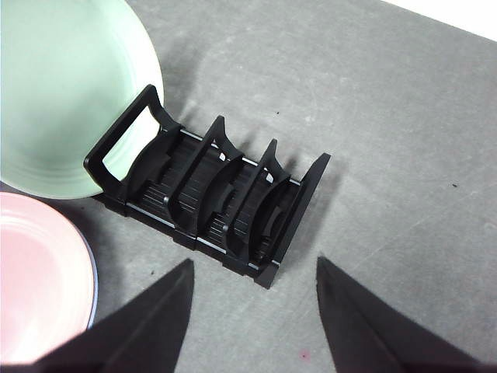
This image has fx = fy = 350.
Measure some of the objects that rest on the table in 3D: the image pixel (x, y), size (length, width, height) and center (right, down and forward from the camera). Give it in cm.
black dish rack: [244, 214]; [18.6, 11.3, 7.8]; [-3.8, -0.2, 33.9] cm

